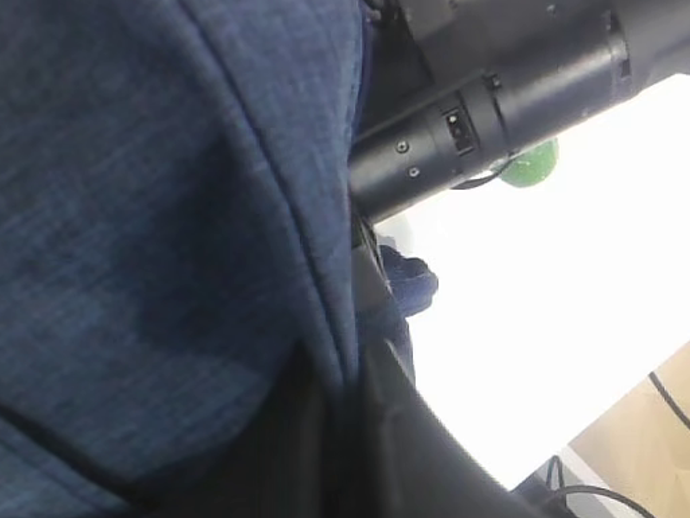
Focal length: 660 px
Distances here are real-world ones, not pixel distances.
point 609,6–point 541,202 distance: 20 centimetres
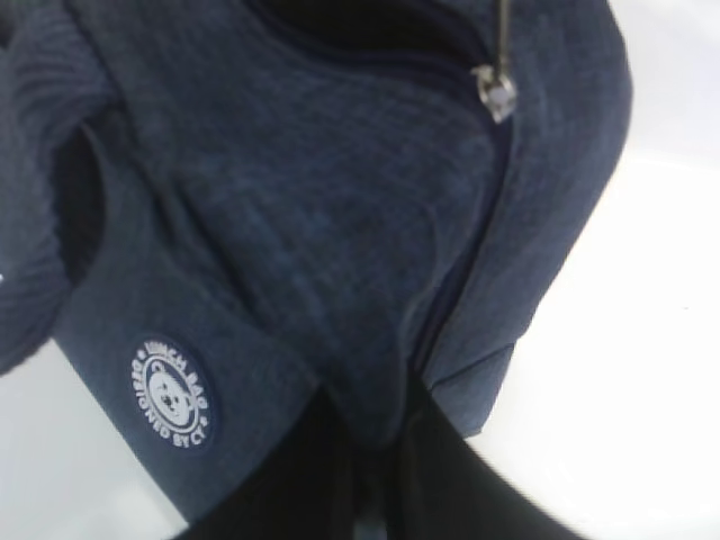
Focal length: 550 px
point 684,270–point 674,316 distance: 3 centimetres
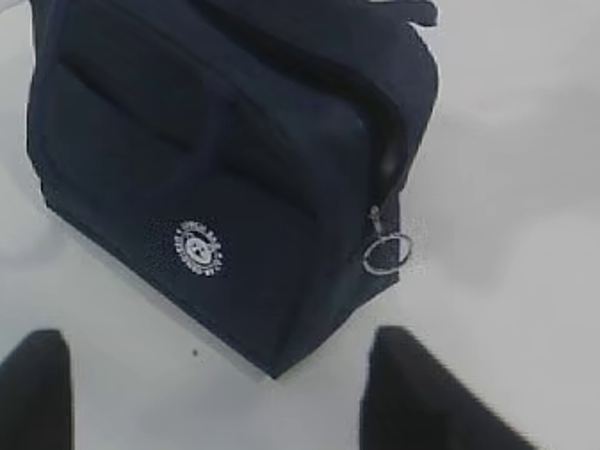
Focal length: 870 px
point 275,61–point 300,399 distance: 20 centimetres
